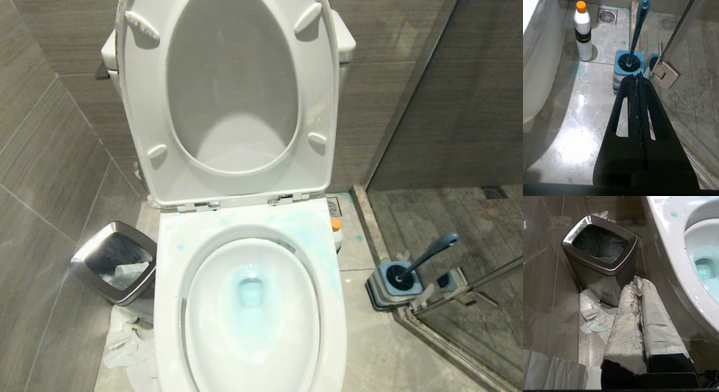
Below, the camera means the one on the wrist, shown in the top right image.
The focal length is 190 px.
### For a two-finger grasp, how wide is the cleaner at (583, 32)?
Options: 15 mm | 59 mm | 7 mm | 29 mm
59 mm

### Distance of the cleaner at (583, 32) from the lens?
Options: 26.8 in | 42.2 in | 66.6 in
26.8 in

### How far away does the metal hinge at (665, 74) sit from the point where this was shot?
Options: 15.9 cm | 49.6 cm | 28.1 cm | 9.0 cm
49.6 cm

